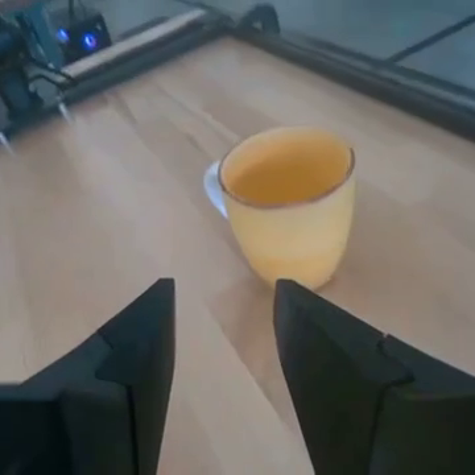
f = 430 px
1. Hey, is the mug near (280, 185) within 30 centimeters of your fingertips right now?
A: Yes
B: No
A
